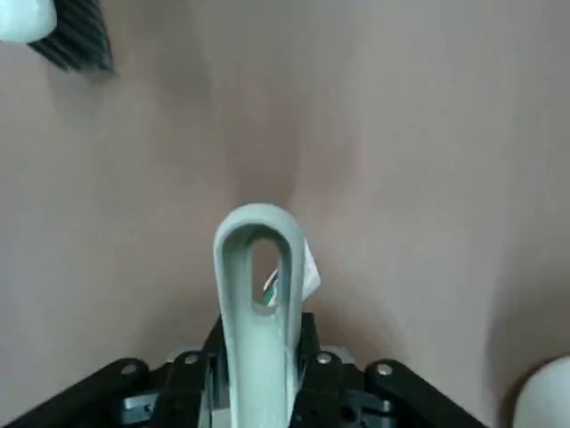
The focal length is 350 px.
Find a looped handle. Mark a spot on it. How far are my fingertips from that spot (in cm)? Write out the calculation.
Where the fingertips would meet: pixel (268, 331), depth ≈ 15.6 cm
Looped handle: pixel (262, 336), depth ≈ 15.4 cm
Ahead = object depth - fingertip depth = 15.4 - 15.6 = -0.2 cm
Right of the fingertips ≈ -0.3 cm
Down from the fingertips ≈ 0.2 cm
Straight-line distance = √(ahead² + right² + down²) = √((-0.2)² + (-0.3)² + 0.2²) = 0.4 cm
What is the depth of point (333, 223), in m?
0.24
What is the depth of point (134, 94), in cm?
24.0
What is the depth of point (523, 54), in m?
0.21
